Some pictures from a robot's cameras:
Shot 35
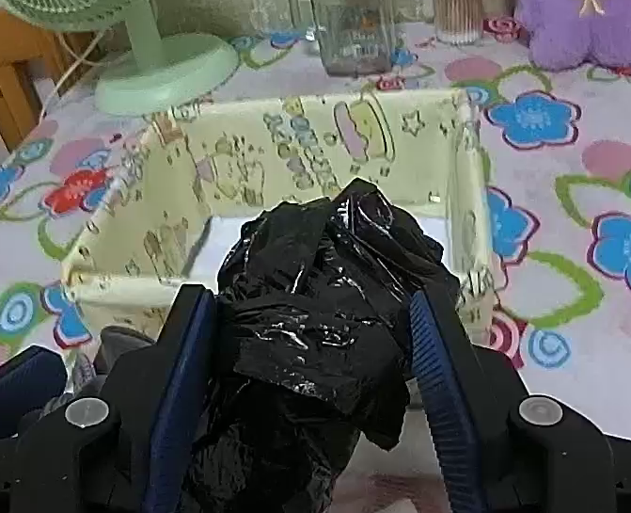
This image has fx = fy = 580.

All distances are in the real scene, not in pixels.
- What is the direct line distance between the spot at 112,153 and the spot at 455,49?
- Roughly 14.6 inches
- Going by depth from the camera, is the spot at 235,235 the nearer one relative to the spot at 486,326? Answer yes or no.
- No
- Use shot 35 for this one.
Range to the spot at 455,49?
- Roughly 22.6 inches
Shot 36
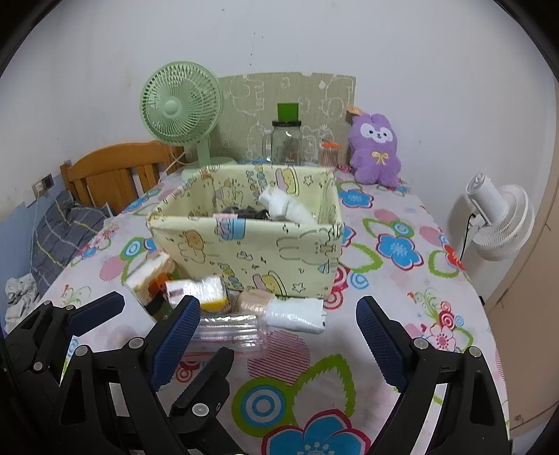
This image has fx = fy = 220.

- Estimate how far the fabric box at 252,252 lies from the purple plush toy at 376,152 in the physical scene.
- Roughly 17.2 inches
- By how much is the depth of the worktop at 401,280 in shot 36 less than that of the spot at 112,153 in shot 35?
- 11.3 inches
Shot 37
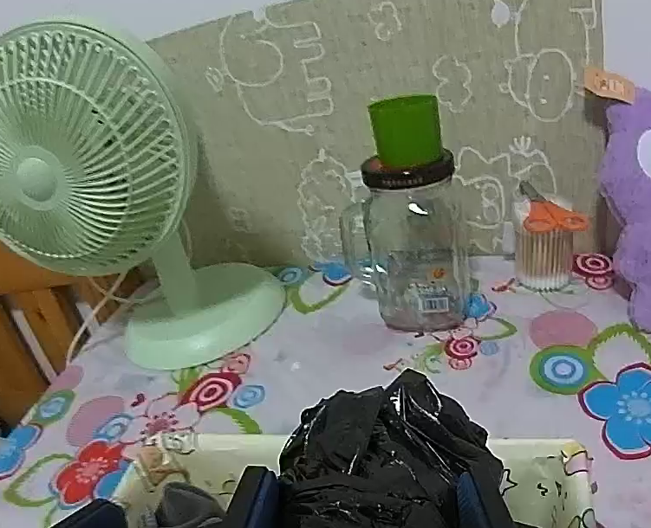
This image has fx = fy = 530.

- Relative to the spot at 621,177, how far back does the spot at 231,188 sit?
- Roughly 7.7 inches
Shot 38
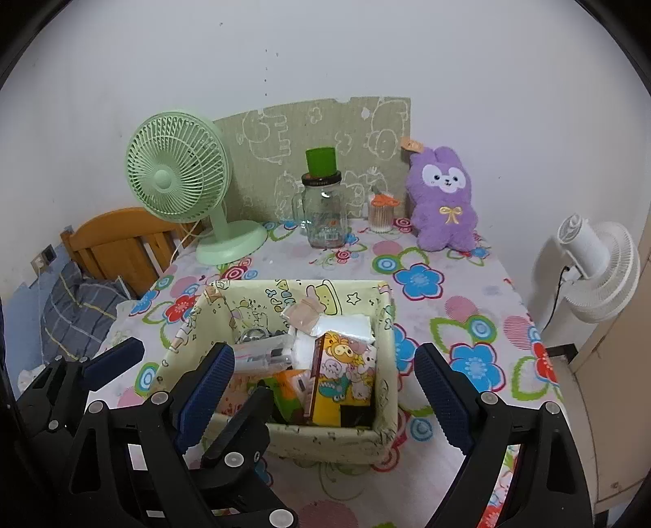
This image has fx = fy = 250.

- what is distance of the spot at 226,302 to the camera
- Roughly 10.9 inches
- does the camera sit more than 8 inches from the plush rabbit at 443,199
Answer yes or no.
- Yes
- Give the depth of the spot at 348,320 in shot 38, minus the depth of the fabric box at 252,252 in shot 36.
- 1.9 inches
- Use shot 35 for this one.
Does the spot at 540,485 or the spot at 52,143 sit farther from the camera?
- The spot at 52,143
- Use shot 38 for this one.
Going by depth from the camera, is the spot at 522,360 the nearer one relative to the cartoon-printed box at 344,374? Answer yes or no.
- No
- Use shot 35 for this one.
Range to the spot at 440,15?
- Roughly 22.4 inches
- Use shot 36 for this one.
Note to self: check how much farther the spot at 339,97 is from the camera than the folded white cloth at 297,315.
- Roughly 11.9 inches
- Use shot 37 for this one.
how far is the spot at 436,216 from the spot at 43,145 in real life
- Roughly 11.5 inches
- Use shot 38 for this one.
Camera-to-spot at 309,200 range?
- Roughly 16.8 inches
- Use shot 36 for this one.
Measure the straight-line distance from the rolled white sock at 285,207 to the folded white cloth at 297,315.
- Roughly 4.7 inches
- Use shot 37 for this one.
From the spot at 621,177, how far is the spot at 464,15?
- Roughly 8.0 inches
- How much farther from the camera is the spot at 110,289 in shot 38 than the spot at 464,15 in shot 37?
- 11.5 inches
